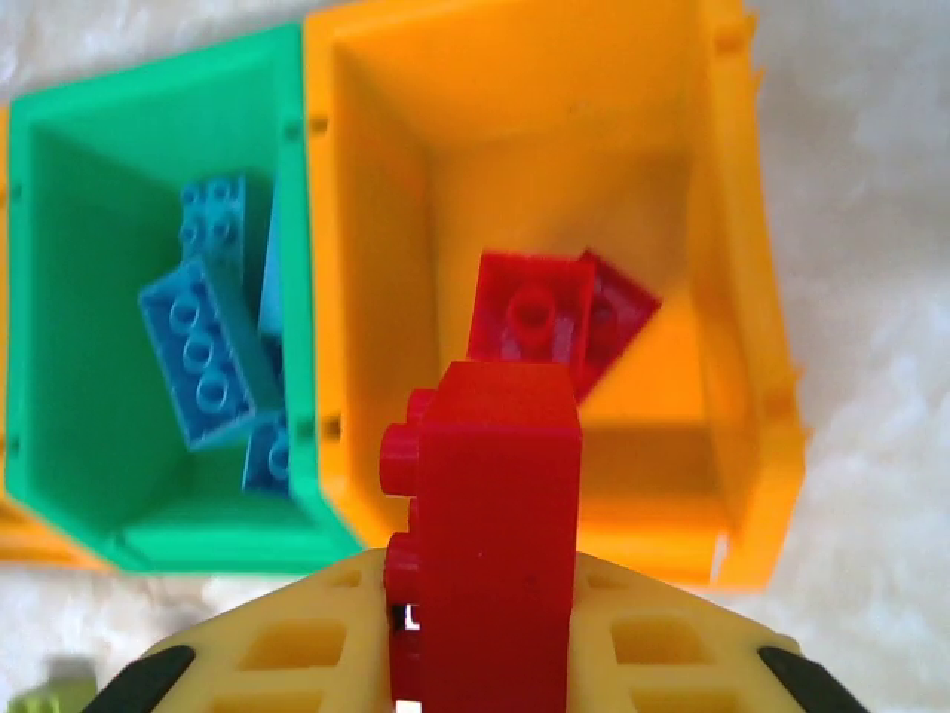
Moving straight from the camera at a steady speed, which of the blue brick at (213,357) or the red lego at (483,560) would be reached later?
the blue brick
Which side of the blue brick at (213,357) is the red lego at (483,560) on, right or left?
right
After a 90-degree clockwise rotation of the image, is the blue brick at (213,357) positioned above or below the red lego at (483,560)?
above
If the gripper traveled in a straight line from the camera to each object, which trip would be shorter, the red lego at (483,560) or the blue brick at (213,357)?
the red lego
